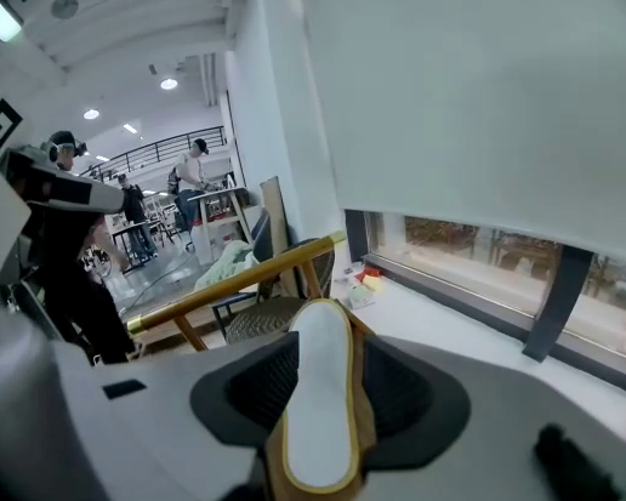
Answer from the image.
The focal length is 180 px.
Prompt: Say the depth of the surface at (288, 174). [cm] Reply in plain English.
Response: The picture puts the surface at (288, 174) at a depth of 85.6 cm.

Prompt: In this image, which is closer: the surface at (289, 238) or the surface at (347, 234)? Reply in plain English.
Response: Between the surface at (289, 238) and the surface at (347, 234), the one more in the foreground is the surface at (347, 234).

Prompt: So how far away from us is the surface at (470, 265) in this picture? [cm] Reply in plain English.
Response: The distance between the camera and the surface at (470, 265) comes out to 61.2 cm.

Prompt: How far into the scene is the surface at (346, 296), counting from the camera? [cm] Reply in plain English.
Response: The distance from the camera to the surface at (346, 296) is 81.4 cm.

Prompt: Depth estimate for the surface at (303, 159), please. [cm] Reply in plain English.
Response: From the viewpoint of this photo, the surface at (303, 159) is 81.2 cm away.

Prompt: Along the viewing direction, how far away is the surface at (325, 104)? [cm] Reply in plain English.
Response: Seen from the camera, the surface at (325, 104) lies at a depth of 71.0 cm.

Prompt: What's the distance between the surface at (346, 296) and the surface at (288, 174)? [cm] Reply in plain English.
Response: Going straight from the surface at (346, 296) to the surface at (288, 174) covers 65.0 cm.

